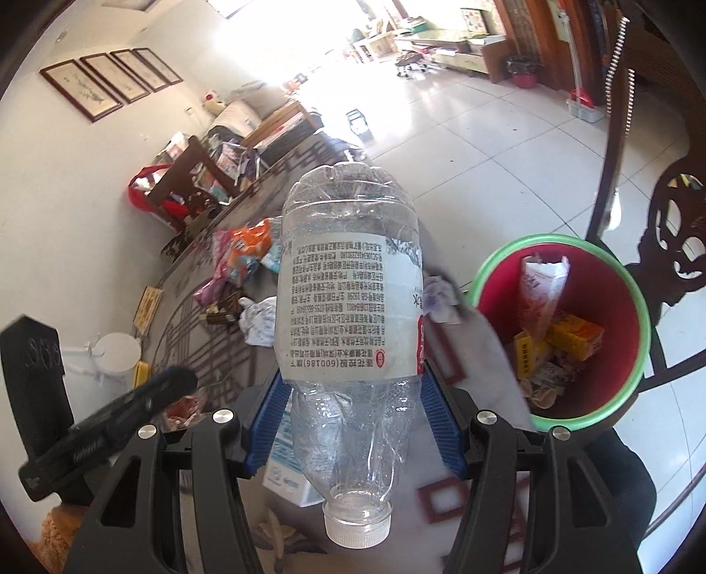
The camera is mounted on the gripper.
From where the picture was taken, the spot at (176, 413) is about 317 mm away.
From where the picture was taken, the spot at (204, 398) is about 367 mm away.
From where the picture was taken, the spot at (420, 118) is about 1734 mm away.
From where the picture was taken, the spot at (285, 164) is about 583 mm away.
From where the picture was taken, the spot at (505, 183) is about 1121 mm away.
From where the picture was taken, the spot at (185, 450) is about 61 mm away.
A straight line from the spot at (285, 164) to the spot at (505, 183) would be 1105 mm long.
In camera coordinates, the spot at (357, 232) has a depth of 93 mm.
